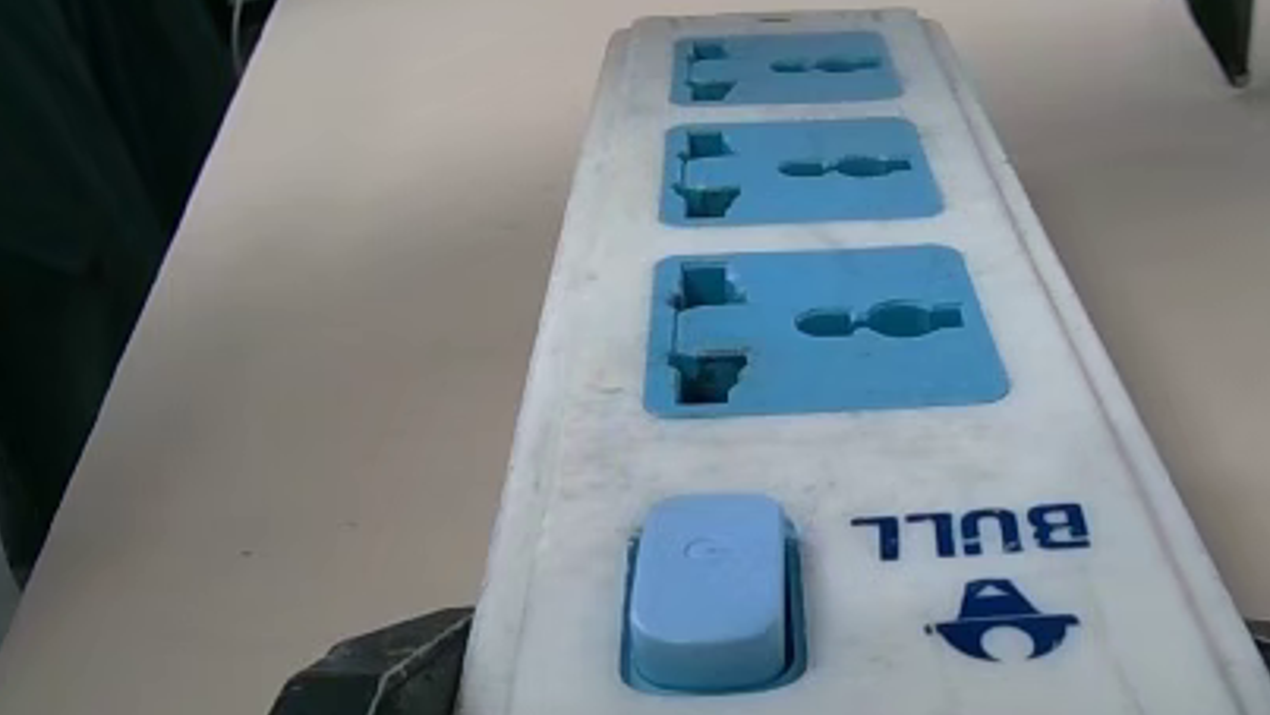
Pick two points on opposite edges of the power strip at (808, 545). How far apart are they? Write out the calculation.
Physical size ≈ 5.1 cm
Opposite edges: (482, 595), (1174, 491)
Size in pixels = sqrt((1174 - 482)^2 + (595 - 491)^2) = 700 px
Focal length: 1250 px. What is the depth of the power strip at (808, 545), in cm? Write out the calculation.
Distance = focal length * physical size / size in pixels = 1250 * 5.1 / 700 = 9.1 cm
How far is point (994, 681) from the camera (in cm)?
7.8
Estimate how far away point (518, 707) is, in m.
0.079
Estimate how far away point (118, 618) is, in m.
0.155
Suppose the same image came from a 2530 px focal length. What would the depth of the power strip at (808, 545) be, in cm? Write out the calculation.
Distance = focal length * physical size / size in pixels = 2530 * 5.1 / 700 = 18.4 cm
